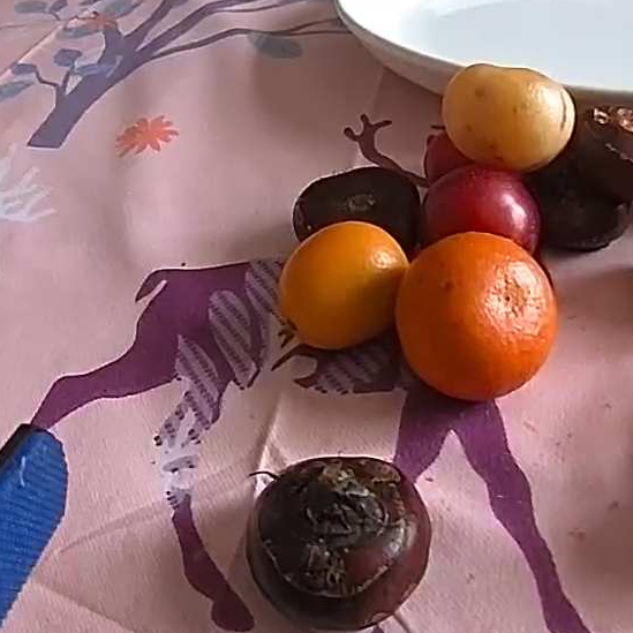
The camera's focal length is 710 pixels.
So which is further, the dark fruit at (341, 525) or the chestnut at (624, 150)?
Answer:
chestnut
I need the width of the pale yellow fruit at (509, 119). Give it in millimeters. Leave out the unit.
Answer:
43
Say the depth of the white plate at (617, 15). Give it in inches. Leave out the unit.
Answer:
15.3
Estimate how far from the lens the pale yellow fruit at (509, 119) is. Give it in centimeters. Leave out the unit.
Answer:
21.8
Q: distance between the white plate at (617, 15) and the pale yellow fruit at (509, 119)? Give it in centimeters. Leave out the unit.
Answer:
22.4
